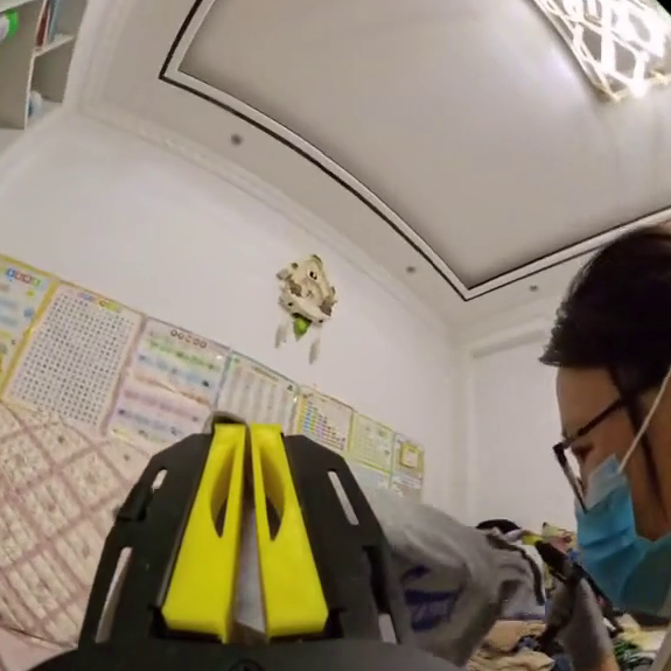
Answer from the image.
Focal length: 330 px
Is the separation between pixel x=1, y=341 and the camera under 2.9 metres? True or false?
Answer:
True.
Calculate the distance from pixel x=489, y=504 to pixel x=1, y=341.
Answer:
Looks like 5.21 metres.
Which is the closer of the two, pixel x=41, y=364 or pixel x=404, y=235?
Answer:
Pixel x=41, y=364 is closer.
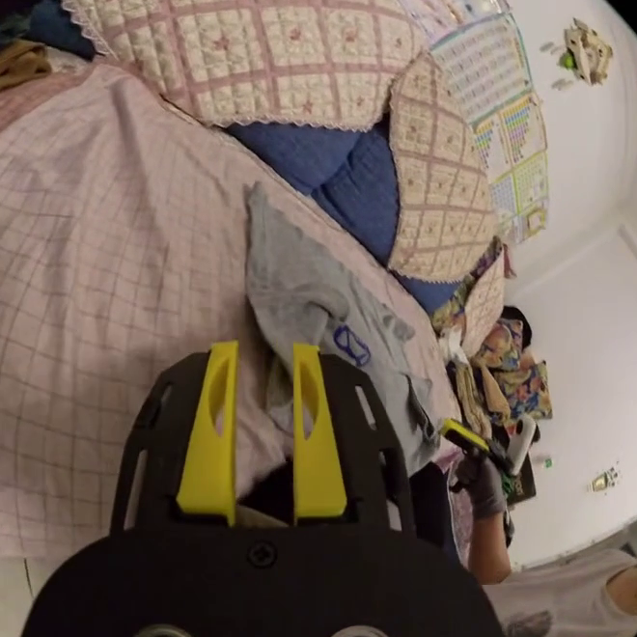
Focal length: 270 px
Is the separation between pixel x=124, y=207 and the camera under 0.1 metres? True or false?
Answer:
False.
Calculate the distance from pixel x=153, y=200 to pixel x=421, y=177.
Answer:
Looks like 1.23 metres.
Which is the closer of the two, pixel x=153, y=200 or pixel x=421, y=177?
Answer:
Pixel x=153, y=200 is closer.
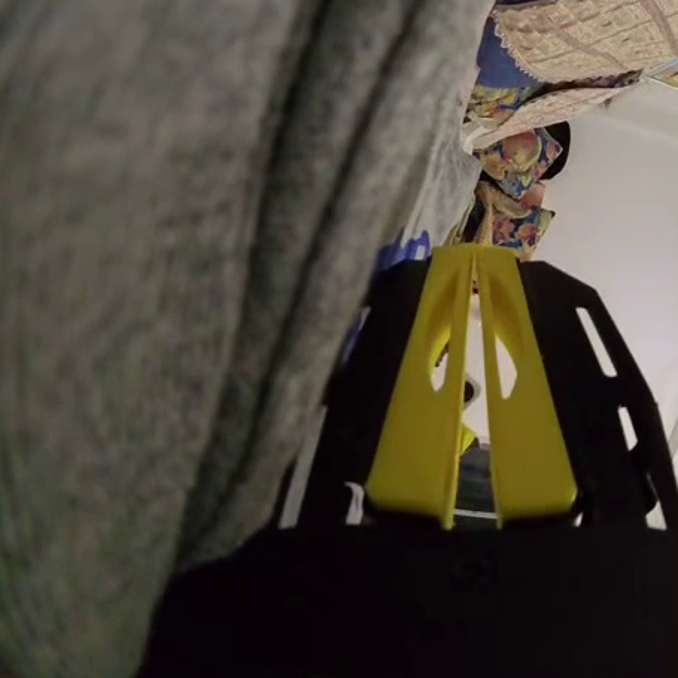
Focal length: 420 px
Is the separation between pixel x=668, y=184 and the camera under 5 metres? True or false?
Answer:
True.
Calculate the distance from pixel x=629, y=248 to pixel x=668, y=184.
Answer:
Looks like 0.84 metres.
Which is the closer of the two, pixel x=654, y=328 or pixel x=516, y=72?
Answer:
Pixel x=516, y=72 is closer.
